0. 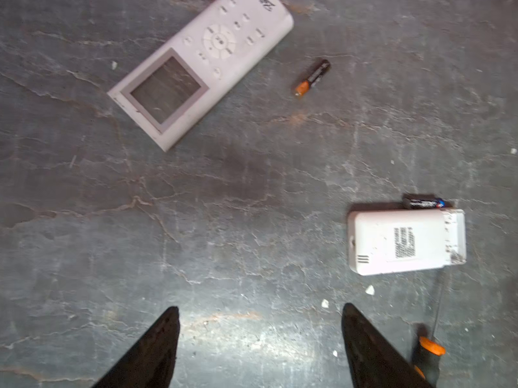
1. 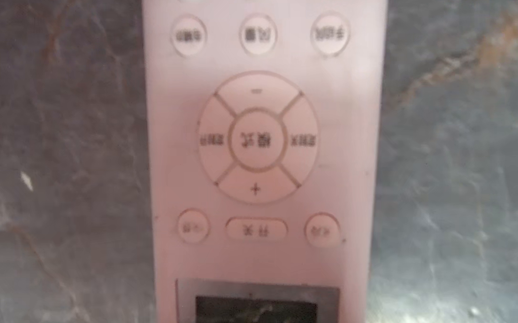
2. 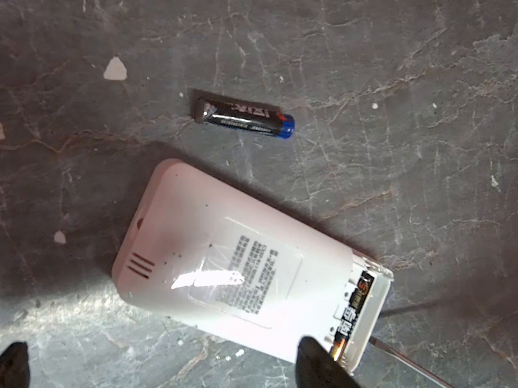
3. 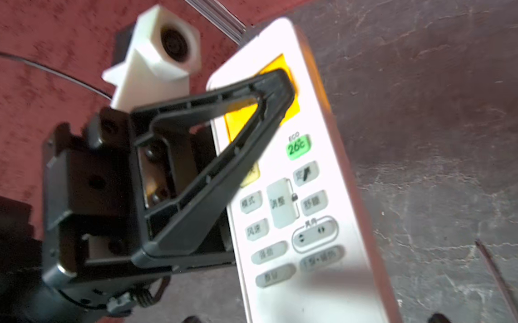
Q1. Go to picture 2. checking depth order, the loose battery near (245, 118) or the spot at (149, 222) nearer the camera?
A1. The spot at (149, 222) sits closer.

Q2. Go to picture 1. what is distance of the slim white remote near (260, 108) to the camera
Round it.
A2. 3 in or so.

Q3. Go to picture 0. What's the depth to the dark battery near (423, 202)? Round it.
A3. It's roughly 9 in from the lens.

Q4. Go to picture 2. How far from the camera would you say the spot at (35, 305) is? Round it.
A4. Roughly 5 in from the viewpoint.

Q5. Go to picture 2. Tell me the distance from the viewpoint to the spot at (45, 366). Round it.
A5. Approximately 5 in.

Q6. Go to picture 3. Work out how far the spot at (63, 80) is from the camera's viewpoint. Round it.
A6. I'd estimate 25 in.

